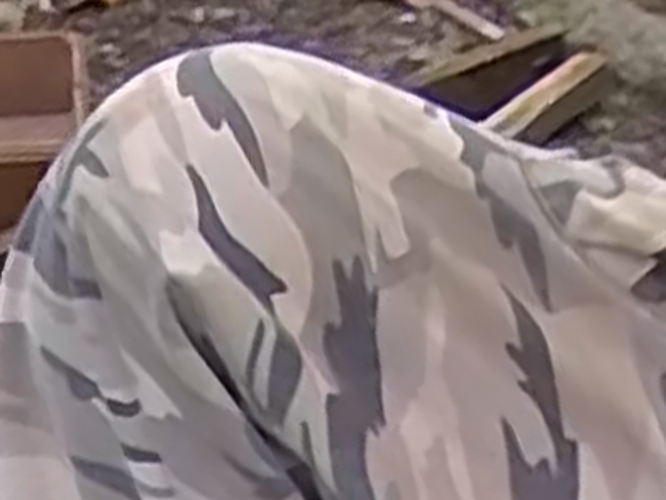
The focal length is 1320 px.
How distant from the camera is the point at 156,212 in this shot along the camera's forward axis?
35.7cm

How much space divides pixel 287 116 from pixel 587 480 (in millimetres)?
134

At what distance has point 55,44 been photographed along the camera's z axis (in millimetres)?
1295

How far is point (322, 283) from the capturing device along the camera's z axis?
36.9 cm

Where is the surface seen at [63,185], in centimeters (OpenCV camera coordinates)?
(-7.8, -1.9, 38.2)

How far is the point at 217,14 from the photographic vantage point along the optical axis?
1.603 metres

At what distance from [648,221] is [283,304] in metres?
0.105

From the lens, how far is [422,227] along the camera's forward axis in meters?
0.373

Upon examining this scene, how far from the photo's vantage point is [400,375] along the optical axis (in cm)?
38.0

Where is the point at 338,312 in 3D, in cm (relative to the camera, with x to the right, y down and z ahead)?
(0.1, 1.8, 37.1)

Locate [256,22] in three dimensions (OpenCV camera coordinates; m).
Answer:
(-0.095, -0.272, 1.635)

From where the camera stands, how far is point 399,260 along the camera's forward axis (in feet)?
1.216

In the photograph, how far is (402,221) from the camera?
373 mm

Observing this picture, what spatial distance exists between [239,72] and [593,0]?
136.1 centimetres

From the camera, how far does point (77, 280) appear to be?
14.84 inches

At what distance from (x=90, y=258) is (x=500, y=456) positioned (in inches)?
5.14

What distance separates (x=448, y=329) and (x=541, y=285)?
29 millimetres

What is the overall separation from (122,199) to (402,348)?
0.089 m
